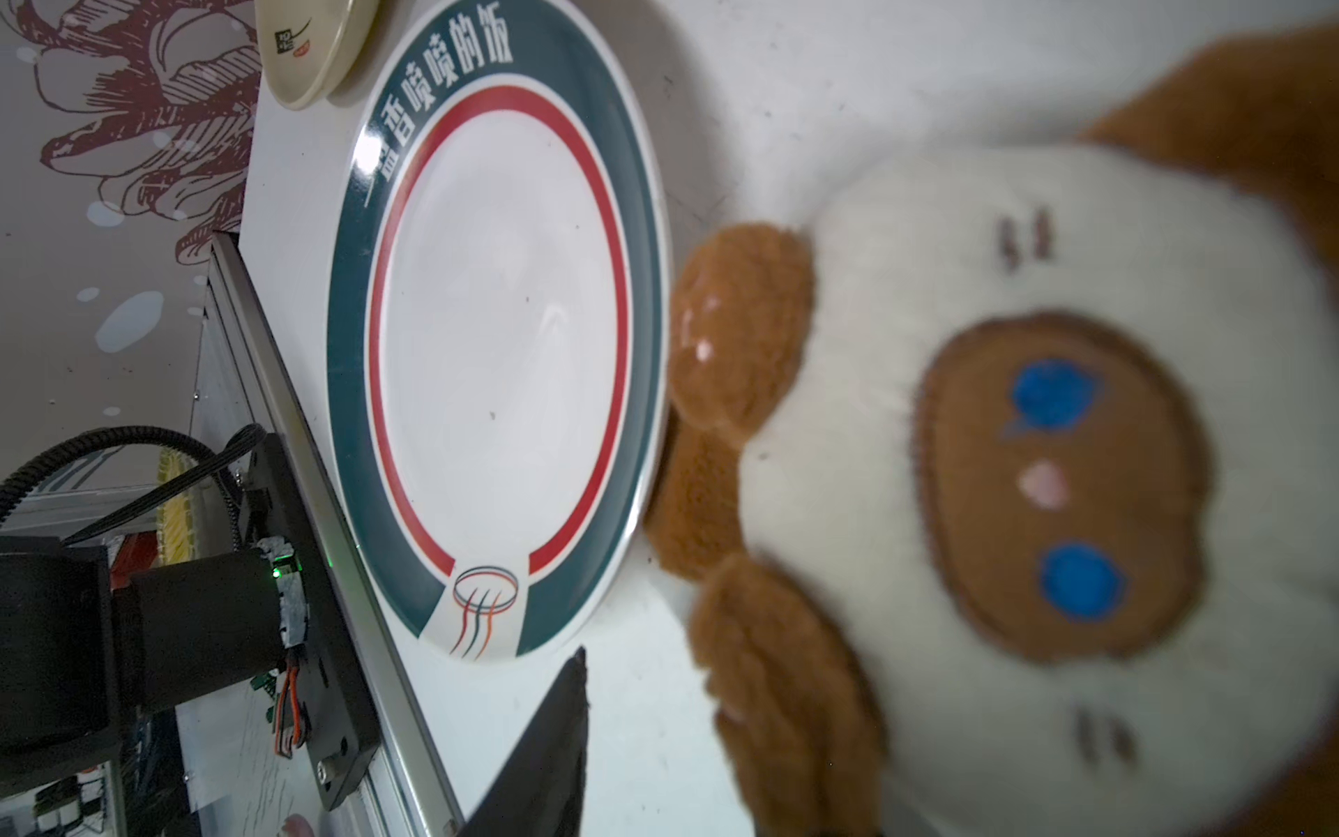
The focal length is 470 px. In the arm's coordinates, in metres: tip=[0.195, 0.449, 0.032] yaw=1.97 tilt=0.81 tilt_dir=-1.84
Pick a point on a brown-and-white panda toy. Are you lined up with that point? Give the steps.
Brown-and-white panda toy: pixel (997, 501)
Spot straight below the gripper: (684, 664)
Gap right in the picture ≈ 0.056 m
Gap up in the picture ≈ 0.043 m
Picture right, in the arm's axes = (cos(yaw), sin(yaw)) = (cos(1.97), sin(1.97)) = (-0.389, 0.921)
Picture up, in the arm's axes = (-sin(yaw), cos(yaw)) = (-0.921, -0.389)
Move = gap right × picture right + gap up × picture up = 0.056 × (-0.389, 0.921) + 0.043 × (-0.921, -0.389) = (-0.061, 0.035) m
Target = tip + move = (0.195, 0.449) + (-0.061, 0.035) = (0.134, 0.484) m
Length of the move = √((-0.061)² + 0.035²) = 0.070 m
Lined up (within 0.02 m)? 0.070 ≥ 0.02, so no
